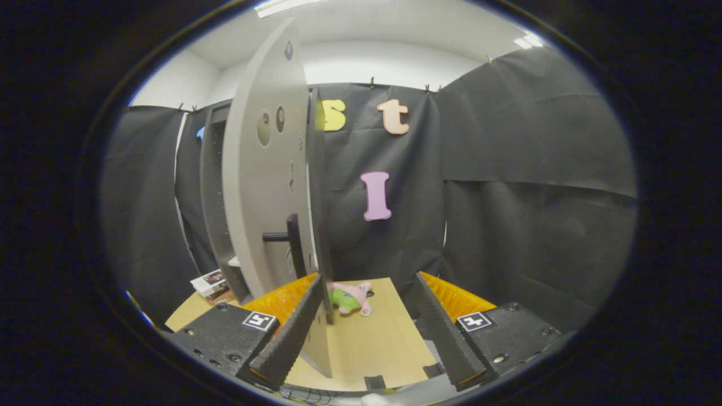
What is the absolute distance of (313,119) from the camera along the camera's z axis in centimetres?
43.9

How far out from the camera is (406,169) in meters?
1.086

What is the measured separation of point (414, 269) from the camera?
121.3cm

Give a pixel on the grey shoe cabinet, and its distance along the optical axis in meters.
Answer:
(217,198), 0.490 meters

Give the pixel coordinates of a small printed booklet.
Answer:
(208, 282)

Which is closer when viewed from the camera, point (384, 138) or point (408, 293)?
point (384, 138)

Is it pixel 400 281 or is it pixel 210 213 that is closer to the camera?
pixel 210 213

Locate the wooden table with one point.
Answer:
[372,349]

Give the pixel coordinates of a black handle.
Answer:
[287,239]

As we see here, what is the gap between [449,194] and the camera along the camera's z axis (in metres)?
1.072

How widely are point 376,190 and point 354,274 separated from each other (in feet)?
2.108

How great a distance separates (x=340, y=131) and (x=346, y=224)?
0.647 meters

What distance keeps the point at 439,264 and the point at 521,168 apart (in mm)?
932

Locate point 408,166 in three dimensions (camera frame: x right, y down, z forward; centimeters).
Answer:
(25.2, -30.7, 108.3)

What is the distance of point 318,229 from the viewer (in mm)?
509

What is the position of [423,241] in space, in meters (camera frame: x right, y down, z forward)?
(0.373, 0.237, 1.167)

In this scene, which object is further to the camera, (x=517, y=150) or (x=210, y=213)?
(x=517, y=150)

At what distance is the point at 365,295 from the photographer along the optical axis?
79.9 centimetres

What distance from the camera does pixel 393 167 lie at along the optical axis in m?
1.070

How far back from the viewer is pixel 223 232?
0.516 m

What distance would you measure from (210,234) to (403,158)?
3.505 ft
